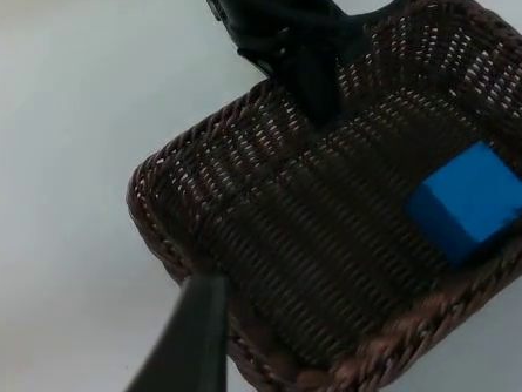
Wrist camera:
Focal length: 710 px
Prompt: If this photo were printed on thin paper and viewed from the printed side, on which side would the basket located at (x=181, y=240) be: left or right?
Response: Left

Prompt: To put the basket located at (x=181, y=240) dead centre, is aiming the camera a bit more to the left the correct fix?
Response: Yes

